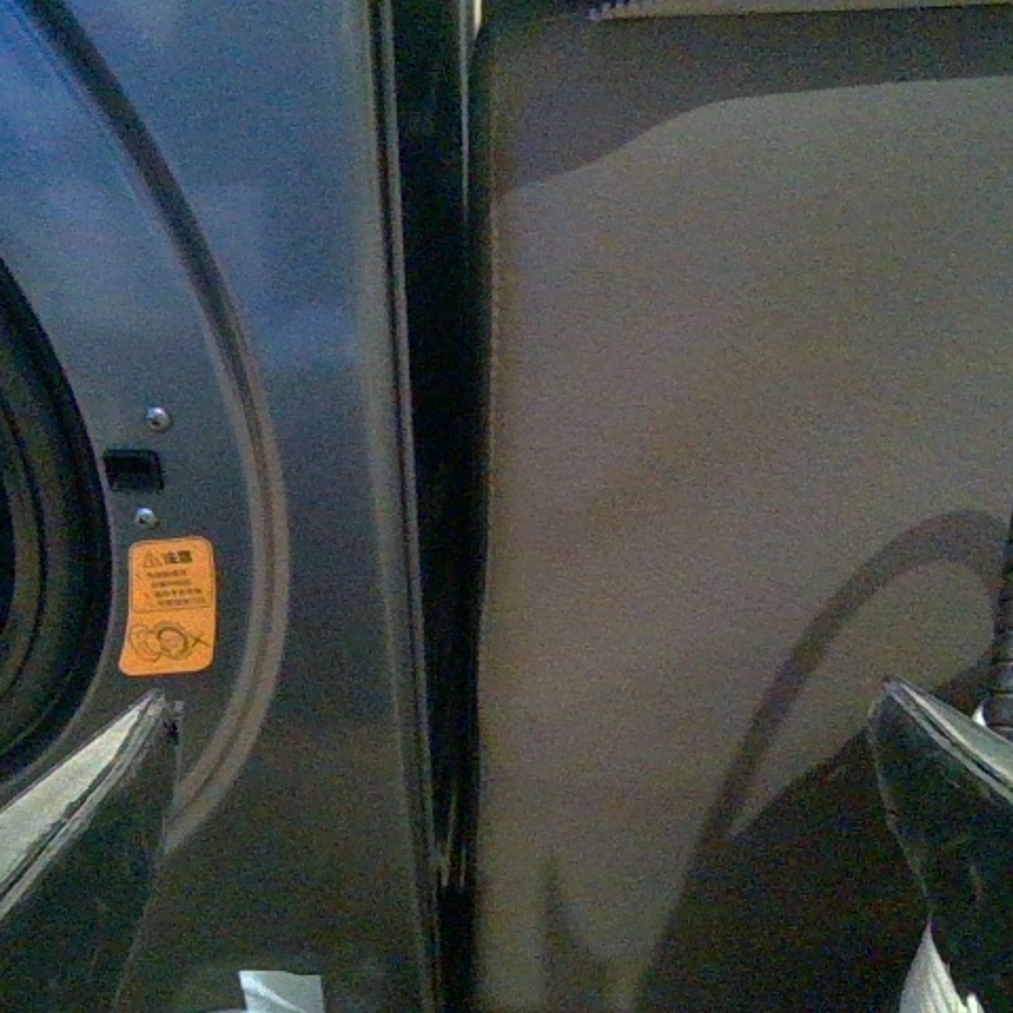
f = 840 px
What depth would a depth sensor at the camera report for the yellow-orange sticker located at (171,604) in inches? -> 12.0in
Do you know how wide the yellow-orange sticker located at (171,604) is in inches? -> 1.3in
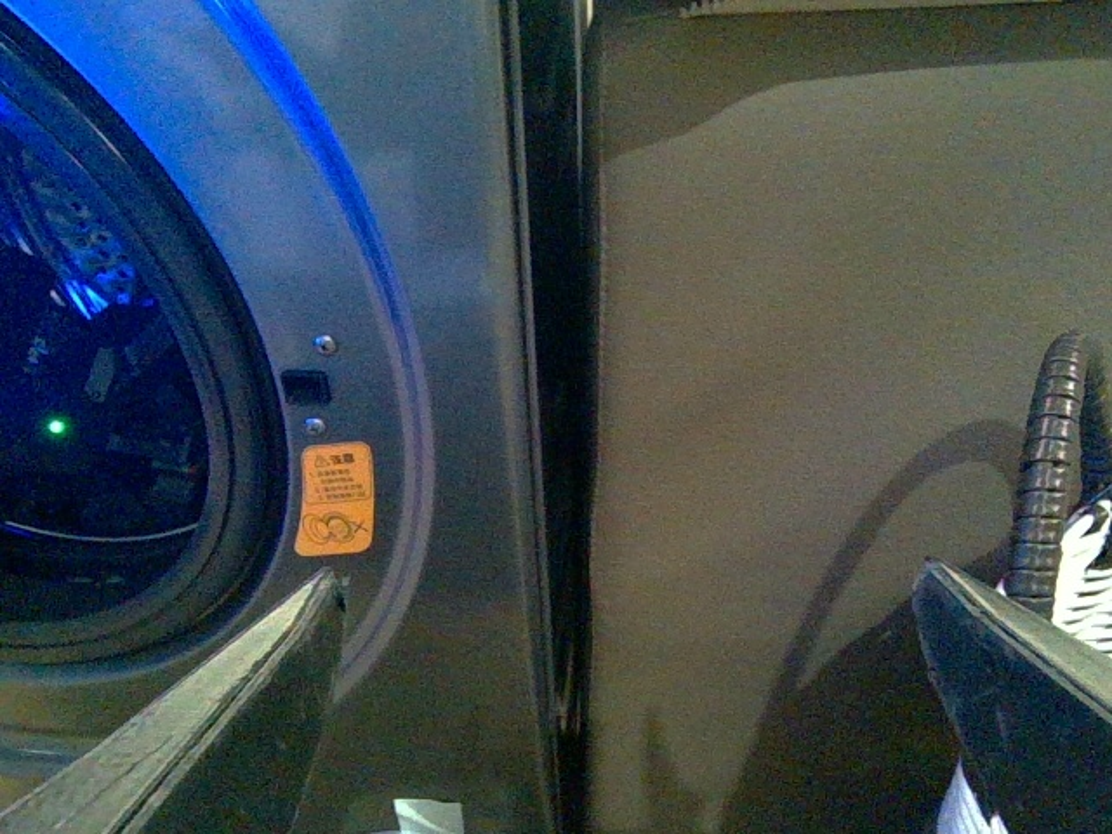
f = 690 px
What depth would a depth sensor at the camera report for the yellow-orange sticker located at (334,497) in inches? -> 12.0in
